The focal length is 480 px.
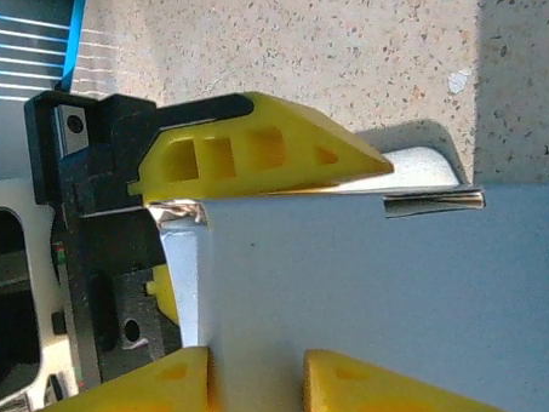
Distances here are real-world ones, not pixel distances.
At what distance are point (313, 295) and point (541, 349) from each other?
0.302 feet

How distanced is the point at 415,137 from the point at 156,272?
0.128 metres

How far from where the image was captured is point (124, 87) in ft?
1.471

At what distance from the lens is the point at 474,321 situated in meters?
0.130

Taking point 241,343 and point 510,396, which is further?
point 510,396

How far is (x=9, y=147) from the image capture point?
0.669 meters

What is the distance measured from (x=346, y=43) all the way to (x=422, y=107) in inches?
2.19

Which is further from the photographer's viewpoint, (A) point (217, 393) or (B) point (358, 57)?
(B) point (358, 57)

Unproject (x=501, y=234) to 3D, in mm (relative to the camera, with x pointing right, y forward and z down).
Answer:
(66, 140, 8)

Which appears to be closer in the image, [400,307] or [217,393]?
[217,393]

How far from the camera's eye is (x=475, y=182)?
0.604ft

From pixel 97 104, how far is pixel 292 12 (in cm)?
14.2

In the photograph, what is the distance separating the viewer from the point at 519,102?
0.170 metres

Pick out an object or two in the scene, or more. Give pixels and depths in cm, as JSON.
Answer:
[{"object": "box", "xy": [387, 291], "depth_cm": 11.1}]

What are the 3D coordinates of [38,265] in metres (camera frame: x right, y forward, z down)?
(-0.074, 0.145, 0.019)

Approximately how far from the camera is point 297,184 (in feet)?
0.383

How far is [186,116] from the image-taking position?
0.122m

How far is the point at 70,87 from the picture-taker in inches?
23.05
